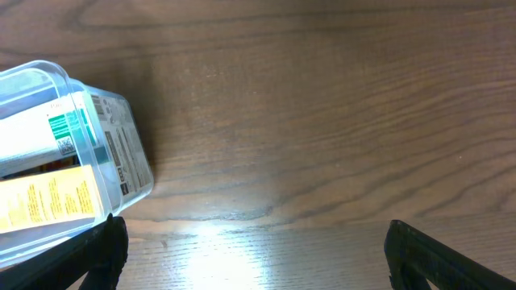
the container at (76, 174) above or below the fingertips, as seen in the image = Above
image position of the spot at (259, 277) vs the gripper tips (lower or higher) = Lower
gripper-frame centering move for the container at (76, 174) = Left by 5 inches and down by 1 inch
